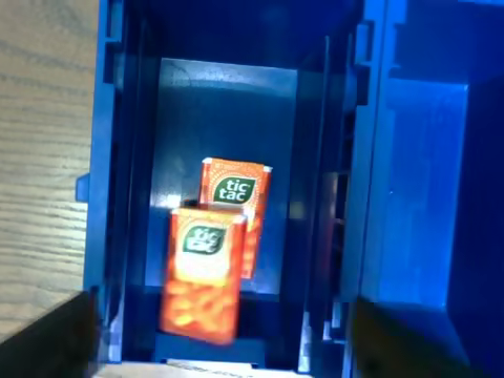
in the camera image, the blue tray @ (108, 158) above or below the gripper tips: above
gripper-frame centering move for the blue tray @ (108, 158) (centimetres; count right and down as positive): (-3.6, -3.6)
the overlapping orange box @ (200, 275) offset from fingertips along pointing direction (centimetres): 5.0
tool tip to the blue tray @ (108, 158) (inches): 2.3
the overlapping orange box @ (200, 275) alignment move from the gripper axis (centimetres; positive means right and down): (-1.0, 2.9)
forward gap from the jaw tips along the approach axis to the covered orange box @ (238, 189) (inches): 3.2
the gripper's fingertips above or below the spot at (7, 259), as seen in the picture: below
